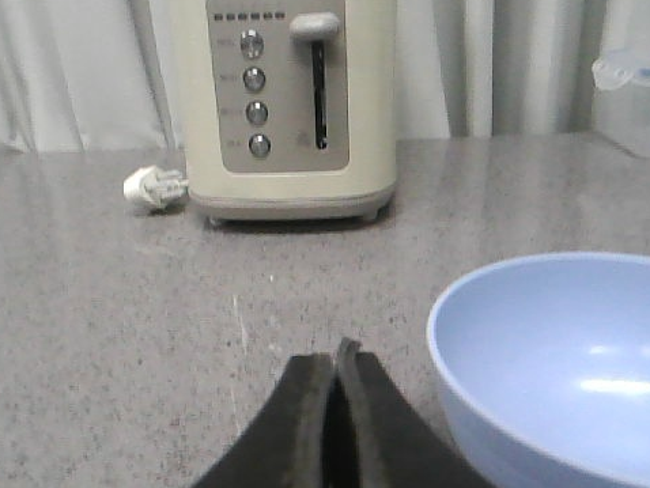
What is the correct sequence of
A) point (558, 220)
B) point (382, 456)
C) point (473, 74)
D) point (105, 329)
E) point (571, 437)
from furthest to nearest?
1. point (473, 74)
2. point (558, 220)
3. point (105, 329)
4. point (571, 437)
5. point (382, 456)

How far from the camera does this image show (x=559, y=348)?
11.03 inches

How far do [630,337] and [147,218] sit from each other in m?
0.351

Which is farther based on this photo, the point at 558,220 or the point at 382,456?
the point at 558,220

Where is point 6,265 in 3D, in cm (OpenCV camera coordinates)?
(-20.5, 1.4, 43.5)

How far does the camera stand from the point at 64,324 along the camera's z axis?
35.8cm

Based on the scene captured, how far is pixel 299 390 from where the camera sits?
104 millimetres

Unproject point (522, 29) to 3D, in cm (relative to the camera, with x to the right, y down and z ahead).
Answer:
(19.8, -21.5, 66.9)

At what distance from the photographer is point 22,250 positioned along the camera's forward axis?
0.455 metres

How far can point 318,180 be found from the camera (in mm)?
438

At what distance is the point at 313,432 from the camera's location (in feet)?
0.293

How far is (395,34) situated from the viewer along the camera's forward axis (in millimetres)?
425

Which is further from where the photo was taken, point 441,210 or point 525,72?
point 525,72

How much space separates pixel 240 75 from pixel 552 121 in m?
0.402

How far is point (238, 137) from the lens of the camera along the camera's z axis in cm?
43.0

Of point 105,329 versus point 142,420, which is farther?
point 105,329

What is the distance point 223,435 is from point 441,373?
105 mm

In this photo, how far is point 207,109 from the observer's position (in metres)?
0.427

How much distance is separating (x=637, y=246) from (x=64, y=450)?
0.343 metres

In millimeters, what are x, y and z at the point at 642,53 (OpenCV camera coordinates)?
(296, -177, 623)

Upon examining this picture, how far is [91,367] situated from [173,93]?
0.410 meters

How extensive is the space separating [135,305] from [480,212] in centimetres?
25.1

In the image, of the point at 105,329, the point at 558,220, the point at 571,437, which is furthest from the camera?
the point at 558,220
